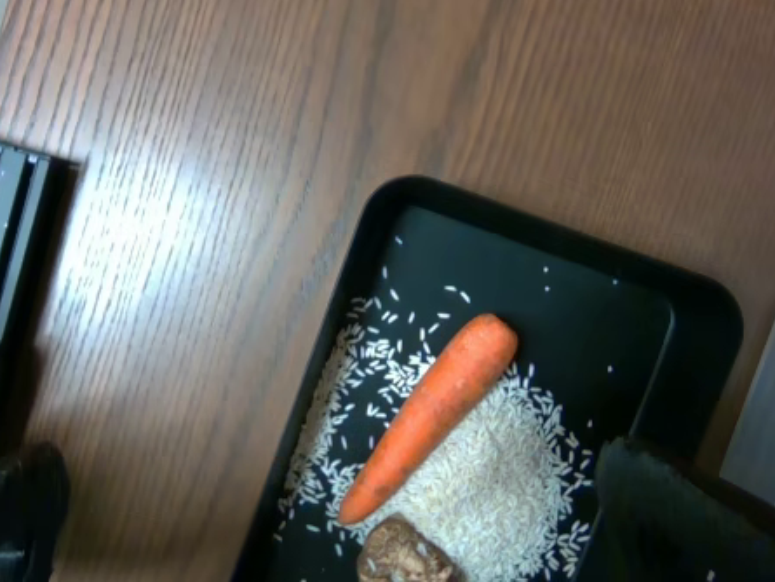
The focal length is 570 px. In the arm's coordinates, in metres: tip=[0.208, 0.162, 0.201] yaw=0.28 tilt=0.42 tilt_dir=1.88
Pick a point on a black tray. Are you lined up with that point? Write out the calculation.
Black tray: pixel (629, 314)
Going straight down, the gripper lands at: (336, 321)
Gap right in the image ≈ 0.155 m
Gap up in the image ≈ 0.004 m
Image right, in the arm's axes = (cos(yaw), sin(yaw)) = (cos(0.28), sin(0.28)) = (0.961, 0.276)
Image up, in the arm's axes = (-sin(yaw), cos(yaw)) = (-0.276, 0.961)
Move = gap right * image right + gap up * image up = 0.155 * (0.961, 0.276) + 0.004 * (-0.276, 0.961) = (0.148, 0.047) m
Goal = tip + move = (0.208, 0.162) + (0.148, 0.047) = (0.356, 0.209) m
Distance to move = sqrt(0.148^2 + 0.047^2) = 0.155 m
Lined up (within 0.02 m)? 0.155 >= 0.02, so no
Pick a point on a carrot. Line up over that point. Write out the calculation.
Carrot: pixel (462, 375)
Going straight down, the gripper lands at: (336, 321)
Gap right in the image ≈ 0.062 m
Gap up in the image ≈ -0.024 m
Image right, in the arm's axes = (cos(yaw), sin(yaw)) = (cos(0.28), sin(0.28)) = (0.961, 0.276)
Image up, in the arm's axes = (-sin(yaw), cos(yaw)) = (-0.276, 0.961)
Move = gap right * image right + gap up * image up = 0.062 * (0.961, 0.276) + (-0.024) * (-0.276, 0.961) = (0.066, -0.006) m
Goal = tip + move = (0.208, 0.162) + (0.066, -0.006) = (0.274, 0.156) m
Distance to move = sqrt(0.066^2 + (-0.006)^2) = 0.066 m
Lined up already (within 0.02 m)? 0.066 >= 0.02, so no
